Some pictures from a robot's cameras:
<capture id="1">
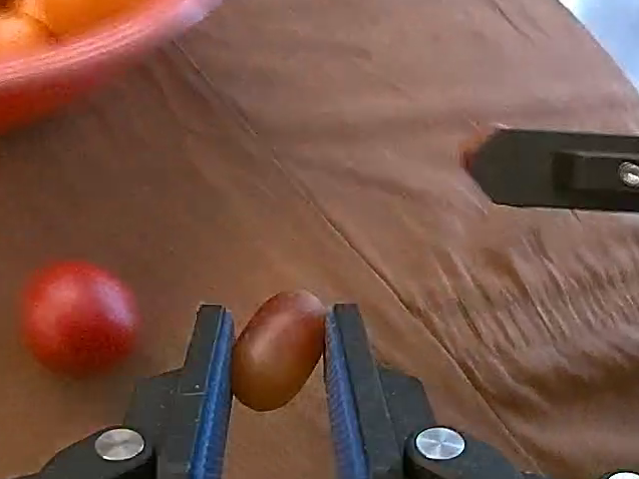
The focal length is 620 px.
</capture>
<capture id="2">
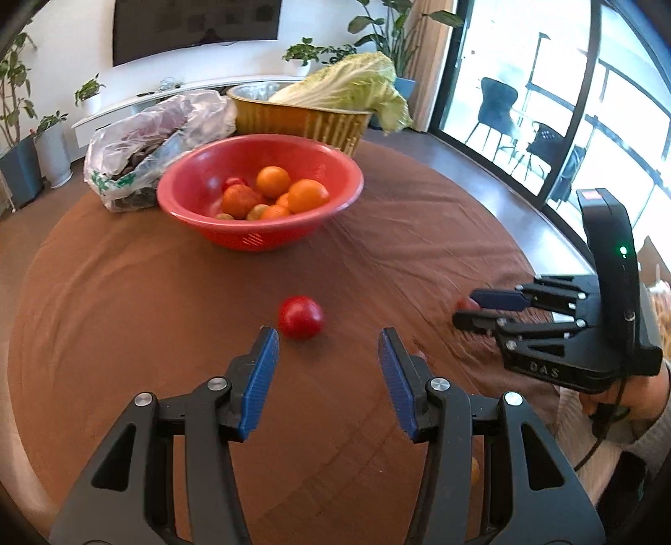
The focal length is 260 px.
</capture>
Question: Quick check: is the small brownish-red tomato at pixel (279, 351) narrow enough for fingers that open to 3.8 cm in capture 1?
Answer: Yes.

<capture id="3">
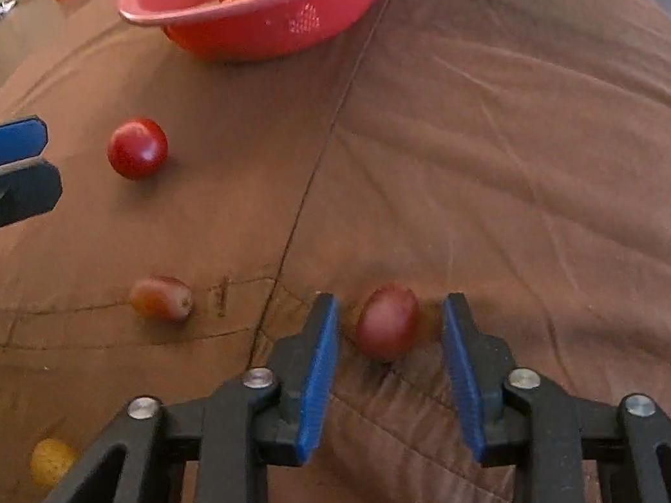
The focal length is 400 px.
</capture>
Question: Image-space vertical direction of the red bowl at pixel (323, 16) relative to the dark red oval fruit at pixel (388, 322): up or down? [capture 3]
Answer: Up.

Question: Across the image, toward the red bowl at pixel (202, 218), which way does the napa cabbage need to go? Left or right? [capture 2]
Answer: Left.

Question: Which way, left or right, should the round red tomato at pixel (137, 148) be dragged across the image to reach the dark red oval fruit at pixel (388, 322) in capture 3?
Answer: Right.

